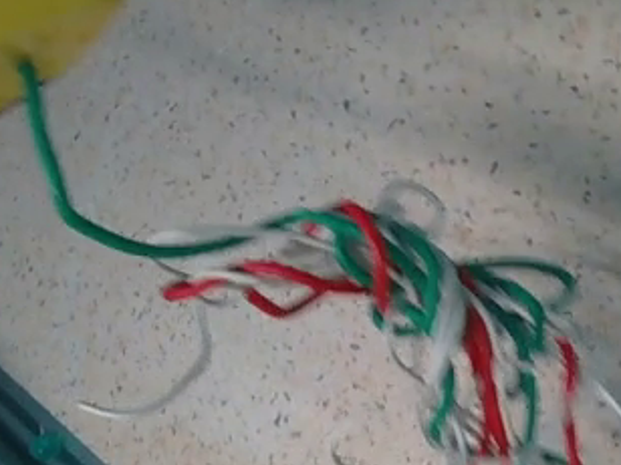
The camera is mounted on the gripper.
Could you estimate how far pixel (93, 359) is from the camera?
39.5 centimeters
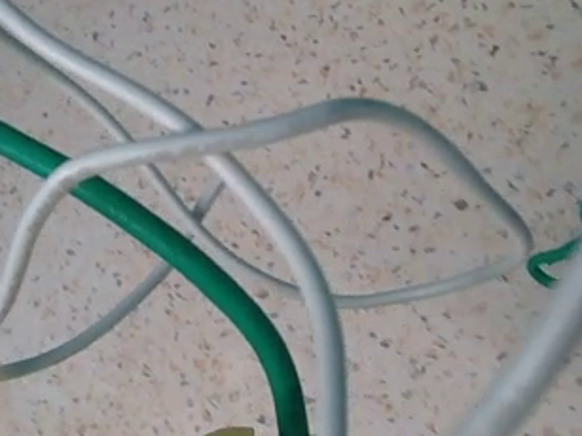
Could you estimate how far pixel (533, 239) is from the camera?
20.6 centimeters
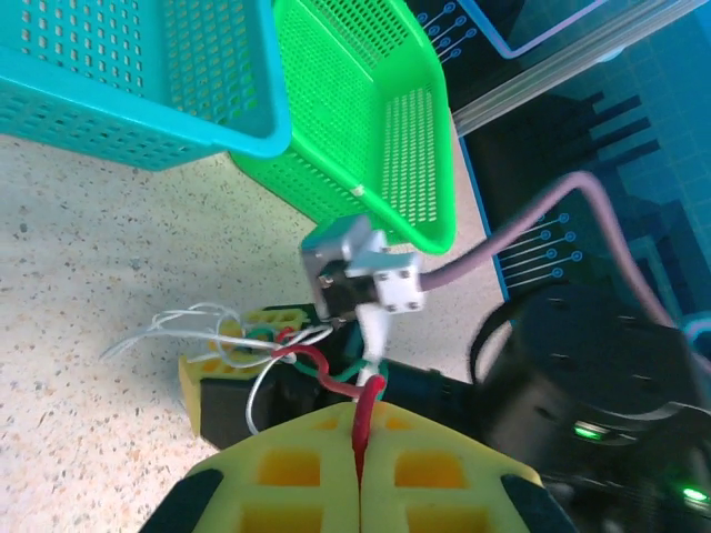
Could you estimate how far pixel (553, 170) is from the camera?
79.8 centimeters
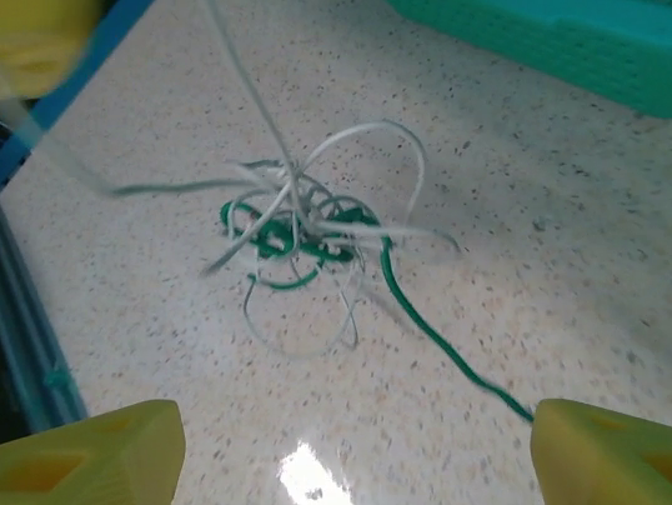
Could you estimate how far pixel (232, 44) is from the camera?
40.6 centimeters
